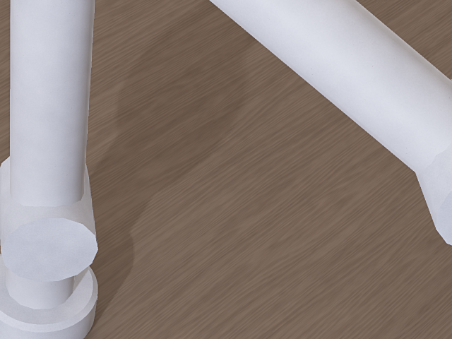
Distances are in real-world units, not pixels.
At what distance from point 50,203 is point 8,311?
4.50 inches

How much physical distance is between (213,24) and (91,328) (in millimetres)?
405

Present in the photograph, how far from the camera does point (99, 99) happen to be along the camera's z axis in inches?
47.35

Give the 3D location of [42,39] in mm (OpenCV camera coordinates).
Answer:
(-110, -78, 800)

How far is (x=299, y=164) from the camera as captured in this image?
1.182 m

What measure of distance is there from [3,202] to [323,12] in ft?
1.046

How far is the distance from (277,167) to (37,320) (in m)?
0.299

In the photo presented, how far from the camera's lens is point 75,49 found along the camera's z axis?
0.813 metres

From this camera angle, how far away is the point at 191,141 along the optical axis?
46.53 inches

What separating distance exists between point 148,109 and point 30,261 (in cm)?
31.4

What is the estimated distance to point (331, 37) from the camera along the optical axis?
2.319ft

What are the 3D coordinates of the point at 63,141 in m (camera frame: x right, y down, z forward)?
(-0.105, -0.018, 0.862)

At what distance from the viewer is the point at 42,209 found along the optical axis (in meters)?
0.898

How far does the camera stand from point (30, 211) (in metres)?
0.900

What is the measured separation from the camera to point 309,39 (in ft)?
2.323

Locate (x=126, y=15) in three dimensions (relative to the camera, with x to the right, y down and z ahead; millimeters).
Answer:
(-97, -150, 1297)

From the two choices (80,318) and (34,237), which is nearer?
(34,237)

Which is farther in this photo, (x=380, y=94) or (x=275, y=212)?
(x=275, y=212)

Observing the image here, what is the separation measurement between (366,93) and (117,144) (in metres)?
0.484

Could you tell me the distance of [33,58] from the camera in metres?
0.813

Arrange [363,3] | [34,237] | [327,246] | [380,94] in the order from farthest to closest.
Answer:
[363,3] → [327,246] → [34,237] → [380,94]

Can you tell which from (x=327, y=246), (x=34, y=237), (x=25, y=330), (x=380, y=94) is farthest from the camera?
(x=327, y=246)
